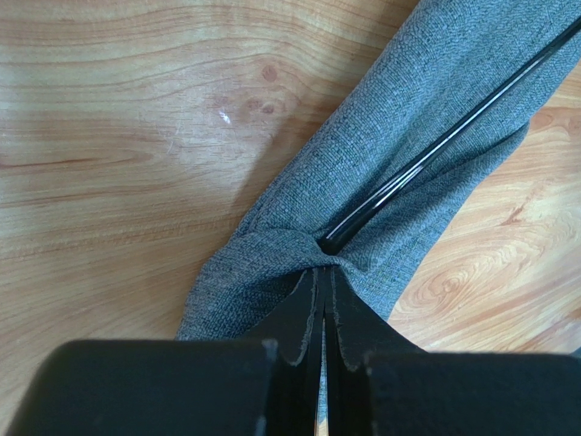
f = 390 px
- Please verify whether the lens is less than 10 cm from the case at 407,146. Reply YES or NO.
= NO.
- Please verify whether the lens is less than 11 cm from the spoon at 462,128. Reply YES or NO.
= NO.
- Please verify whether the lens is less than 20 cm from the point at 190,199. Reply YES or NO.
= YES.
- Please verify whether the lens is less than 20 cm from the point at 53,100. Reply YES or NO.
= YES.
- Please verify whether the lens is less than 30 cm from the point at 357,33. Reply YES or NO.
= YES.
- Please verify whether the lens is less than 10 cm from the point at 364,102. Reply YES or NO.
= NO.
